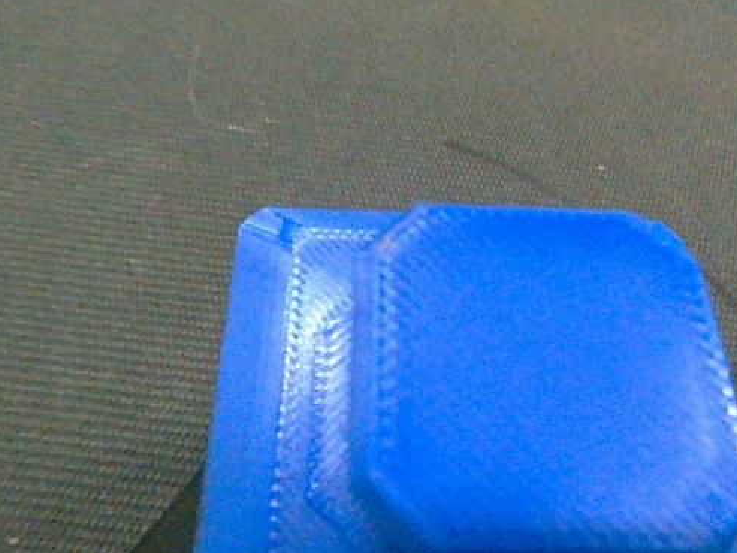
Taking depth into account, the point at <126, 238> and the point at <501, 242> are 121mm apart.
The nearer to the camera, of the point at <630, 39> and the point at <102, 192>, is the point at <102, 192>.
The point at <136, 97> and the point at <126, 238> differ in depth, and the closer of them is the point at <126, 238>.
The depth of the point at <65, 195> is 163mm.
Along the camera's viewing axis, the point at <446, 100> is 198mm out.
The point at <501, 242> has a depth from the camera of 64mm.
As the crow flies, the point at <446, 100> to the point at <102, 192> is 109mm.
